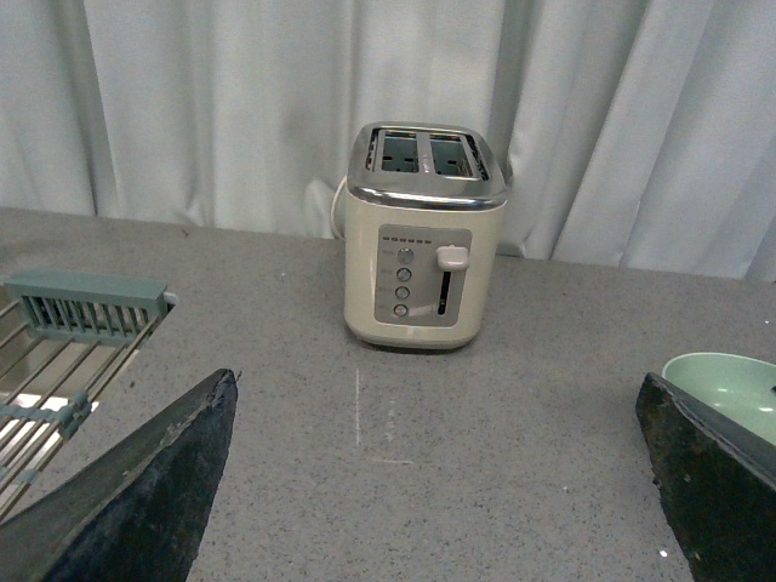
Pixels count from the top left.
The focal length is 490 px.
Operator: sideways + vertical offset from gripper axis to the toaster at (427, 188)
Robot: 25 millimeters to the right, 63 millimeters down
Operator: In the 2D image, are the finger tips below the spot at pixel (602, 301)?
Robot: yes
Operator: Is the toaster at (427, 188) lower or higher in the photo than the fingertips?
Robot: higher
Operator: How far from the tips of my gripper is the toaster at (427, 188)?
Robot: 345 millimeters
